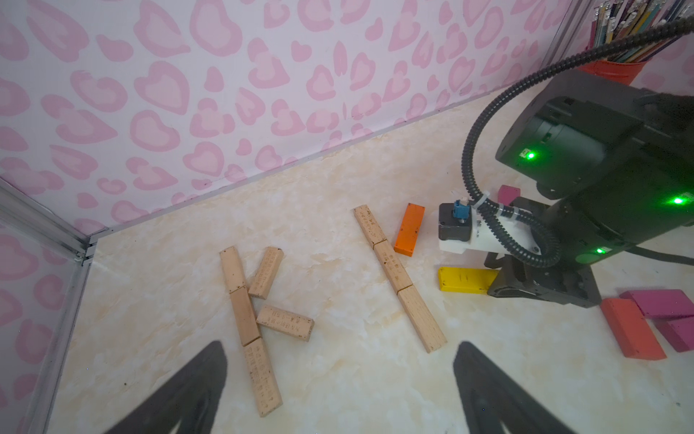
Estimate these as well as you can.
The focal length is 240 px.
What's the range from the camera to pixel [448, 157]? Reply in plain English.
Looking through the camera, pixel [448, 157] is about 496 millimetres away.

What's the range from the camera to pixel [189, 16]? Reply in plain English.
Looking through the camera, pixel [189, 16] is about 348 millimetres away.

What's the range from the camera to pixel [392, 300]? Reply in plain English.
Looking through the camera, pixel [392, 300] is about 341 millimetres away.

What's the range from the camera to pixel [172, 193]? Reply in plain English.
Looking through the camera, pixel [172, 193] is about 510 millimetres away.

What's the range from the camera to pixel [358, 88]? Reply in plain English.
Looking through the camera, pixel [358, 88] is about 512 millimetres away.

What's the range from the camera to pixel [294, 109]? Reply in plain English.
Looking through the camera, pixel [294, 109] is about 491 millimetres away.

